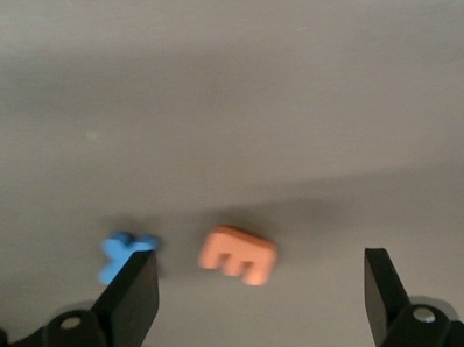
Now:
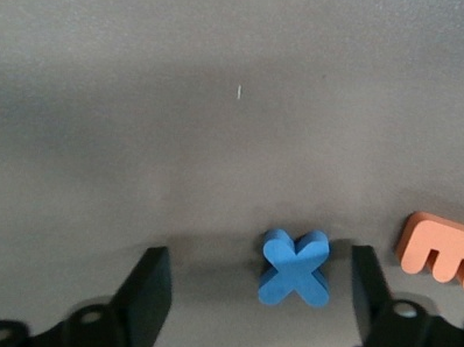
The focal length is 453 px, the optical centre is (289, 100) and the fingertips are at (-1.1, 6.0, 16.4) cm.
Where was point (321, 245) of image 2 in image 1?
[146, 244]
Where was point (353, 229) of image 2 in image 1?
[171, 235]
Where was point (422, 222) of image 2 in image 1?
[221, 233]
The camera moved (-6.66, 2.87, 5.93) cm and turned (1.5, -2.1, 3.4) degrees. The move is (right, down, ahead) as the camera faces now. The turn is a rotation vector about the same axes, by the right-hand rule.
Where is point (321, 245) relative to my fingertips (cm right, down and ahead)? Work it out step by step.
Same point in image 1: (146, 244)
Lens distortion: small
Corrected for the turn = (146, 244) rotated by (-1.5, 2.1, -3.4) degrees = (172, 263)
Disparity in x = 172 - 321 = -149 px
Pixels from centre = 172 - 289 = -117 px
Depth = (focal length × move right - pixels from centre × move ahead) / disparity = (453 × (-6.66) - (-117) × 5.93) / (-149) = (-3016.98 - (-693.81)) / (-149) = -2323.17 / (-149) = 15.6 cm
Right of the camera = (x - centre x) × depth / focal length = (321 - 289) × 15.6 / 453 = 1.1 cm
Down from the camera = (y - centre y) × depth / focal length = (245 - 100) × 15.6 / 453 = 5.0 cm
Offset = (right, down, depth) - fingertips = (1.1, 5.0, 15.6) - (-1.1, 6.0, 16.4) = (2.2, -1.0, -0.8) cm
Is that point where the fingertips would close? maybe
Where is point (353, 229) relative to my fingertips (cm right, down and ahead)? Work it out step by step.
Same point in image 1: (171, 235)
Lens distortion: small
Corrected for the turn = (171, 235) rotated by (-1.5, 2.1, -3.4) degrees = (196, 253)
Disparity in x = 196 - 353 = -157 px
Pixels from centre = 196 - 289 = -93 px
Depth = (focal length × move right - pixels from centre × move ahead) / disparity = (453 × (-6.66) - (-93) × 5.93) / (-157) = (-3016.98 - (-551.49)) / (-157) = -2465.49 / (-157) = 15.7 cm
Right of the camera = (x - centre x) × depth / focal length = (353 - 289) × 15.7 / 453 = 2.2 cm
Down from the camera = (y - centre y) × depth / focal length = (229 - 100) × 15.7 / 453 = 4.5 cm
Offset = (right, down, depth) - fingertips = (2.2, 4.5, 15.7) - (-1.1, 6.0, 16.4) = (3.3, -1.5, -0.7) cm
Is that point where the fingertips would close? maybe
